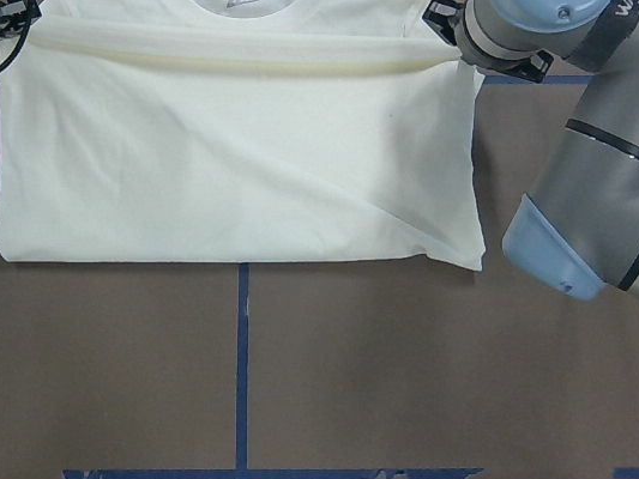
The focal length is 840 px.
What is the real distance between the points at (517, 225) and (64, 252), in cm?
43.6
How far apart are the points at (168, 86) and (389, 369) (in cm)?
36.3
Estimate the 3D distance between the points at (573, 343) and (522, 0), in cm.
39.6
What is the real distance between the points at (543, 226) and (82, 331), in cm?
44.3
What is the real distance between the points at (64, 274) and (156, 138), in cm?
16.6
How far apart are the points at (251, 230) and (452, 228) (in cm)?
19.7
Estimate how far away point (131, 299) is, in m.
0.81
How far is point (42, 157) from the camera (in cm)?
84.1
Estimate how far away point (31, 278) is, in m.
0.82
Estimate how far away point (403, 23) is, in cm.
92.2
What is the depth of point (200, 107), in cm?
87.6
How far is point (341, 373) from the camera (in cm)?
79.0
